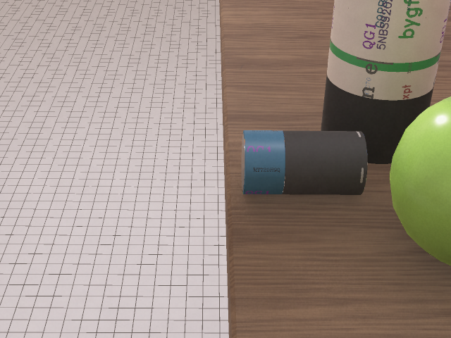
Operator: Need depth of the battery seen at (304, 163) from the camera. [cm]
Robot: approx. 34.3 cm
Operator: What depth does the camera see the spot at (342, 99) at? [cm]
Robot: approx. 38.3 cm
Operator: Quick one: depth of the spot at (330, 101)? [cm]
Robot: approx. 39.3 cm
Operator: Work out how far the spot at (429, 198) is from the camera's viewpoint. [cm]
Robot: approx. 28.3 cm
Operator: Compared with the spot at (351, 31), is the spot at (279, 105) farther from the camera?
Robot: yes
